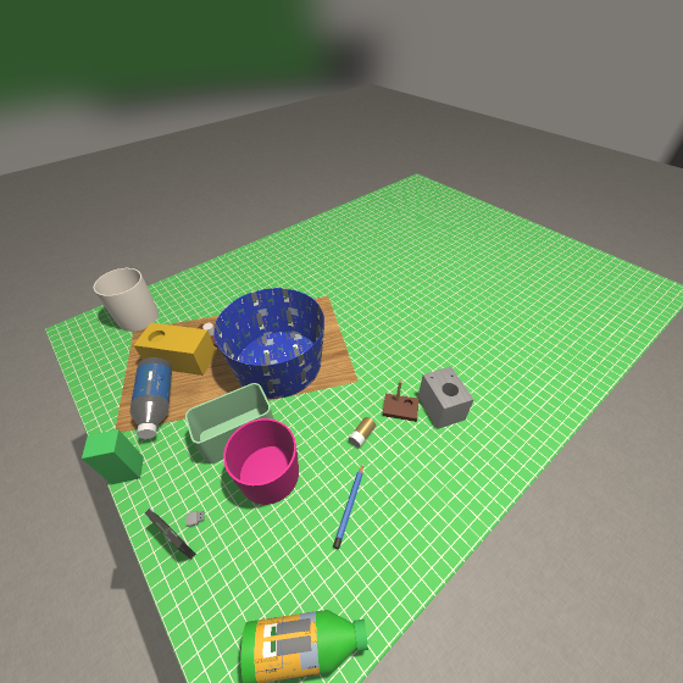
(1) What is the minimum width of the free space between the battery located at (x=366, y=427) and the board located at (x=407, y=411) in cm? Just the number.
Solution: 3
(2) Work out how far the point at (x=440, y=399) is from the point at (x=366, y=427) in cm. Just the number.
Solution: 14
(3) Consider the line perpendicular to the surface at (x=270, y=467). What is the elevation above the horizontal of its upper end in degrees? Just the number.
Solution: 90
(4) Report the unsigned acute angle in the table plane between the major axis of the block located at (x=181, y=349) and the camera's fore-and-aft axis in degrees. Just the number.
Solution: 78
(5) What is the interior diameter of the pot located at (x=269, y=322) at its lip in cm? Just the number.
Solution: 21
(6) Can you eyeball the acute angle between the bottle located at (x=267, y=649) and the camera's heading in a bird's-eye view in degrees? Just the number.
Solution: 84
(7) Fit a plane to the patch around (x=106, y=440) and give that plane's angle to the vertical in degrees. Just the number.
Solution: 90
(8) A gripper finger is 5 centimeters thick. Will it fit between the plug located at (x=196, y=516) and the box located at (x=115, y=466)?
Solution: Yep
